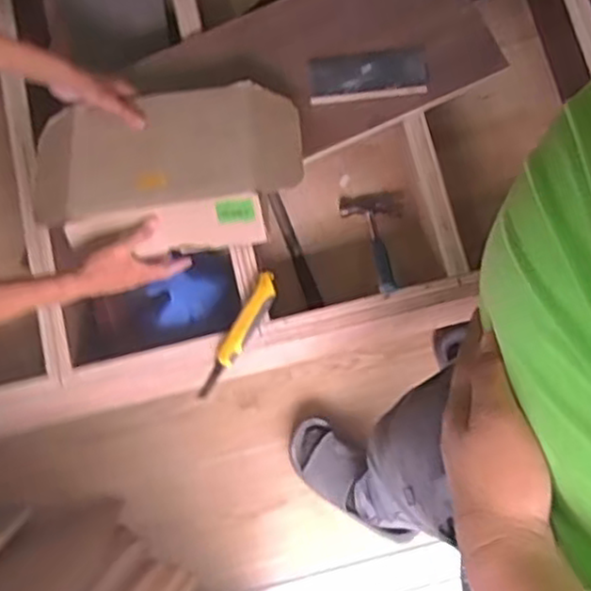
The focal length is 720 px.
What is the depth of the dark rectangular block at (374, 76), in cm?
107.4
